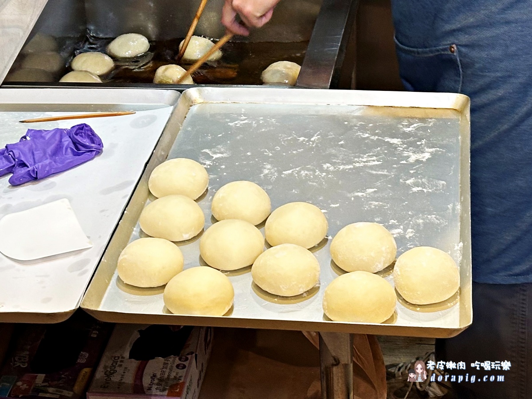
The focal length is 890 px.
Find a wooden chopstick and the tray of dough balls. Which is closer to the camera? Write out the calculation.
Wooden chopstick: pixel (77, 117), depth ≈ 166.7 cm
Tray of dough balls: pixel (299, 215), depth ≈ 138.4 cm
Depths: 138.4 < 166.7
Answer: tray of dough balls
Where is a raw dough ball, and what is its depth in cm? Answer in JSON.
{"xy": [359, 298], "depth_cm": 127.0}
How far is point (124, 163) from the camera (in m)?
1.548
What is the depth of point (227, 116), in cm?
166.4
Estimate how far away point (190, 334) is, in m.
1.859
